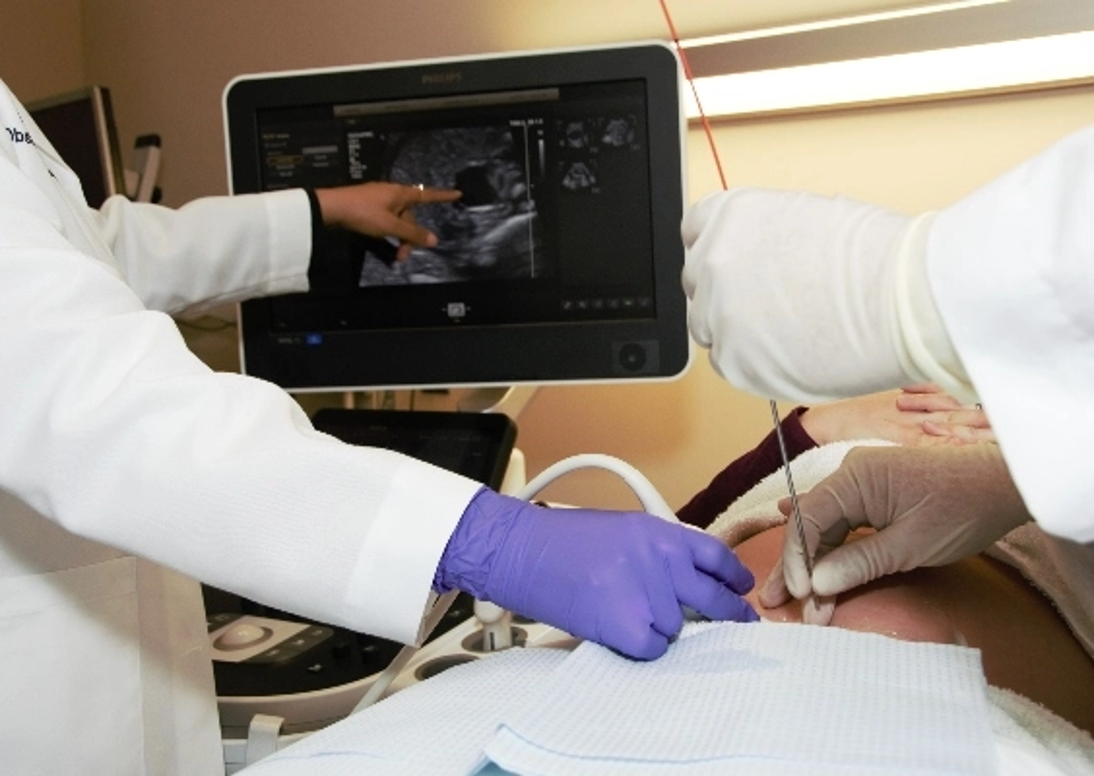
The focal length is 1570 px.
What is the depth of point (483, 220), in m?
1.453
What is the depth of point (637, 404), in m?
1.698
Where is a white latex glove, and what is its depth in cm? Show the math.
Location: (811, 295)
Edges: (685, 245), (955, 357)
Span in pixels = sqrt((955 - 685)^2 + (357 - 245)^2) = 292 px
True span ≈ 17.0 cm
Distance = focal length * true span / span in pixels = 1570 * 17.0 / 292 = 91.4 cm
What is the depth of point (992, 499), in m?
1.103
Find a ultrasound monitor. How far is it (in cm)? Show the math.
Location: (505, 237)
Edges: (233, 191), (679, 214)
Span in pixels = sqrt((679 - 233)^2 + (214 - 191)^2) = 447 px
True span ≈ 41.3 cm
Distance = focal length * true span / span in pixels = 1570 * 41.3 / 447 = 145.1 cm
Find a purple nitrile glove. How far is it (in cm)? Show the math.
Location: (594, 571)
Edges: (447, 548), (753, 610)
Span in pixels = sqrt((753 - 447)^2 + (610 - 548)^2) = 312 px
True span ≈ 20.0 cm
Distance = focal length * true span / span in pixels = 1570 * 20.0 / 312 = 100.6 cm
